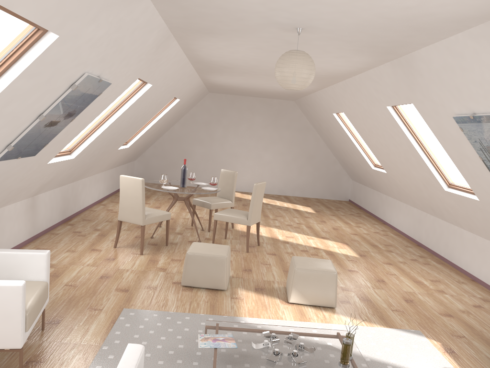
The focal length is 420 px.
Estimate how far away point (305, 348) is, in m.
3.07
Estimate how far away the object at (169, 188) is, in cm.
620.3
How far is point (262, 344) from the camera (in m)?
3.06
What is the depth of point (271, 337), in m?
3.20
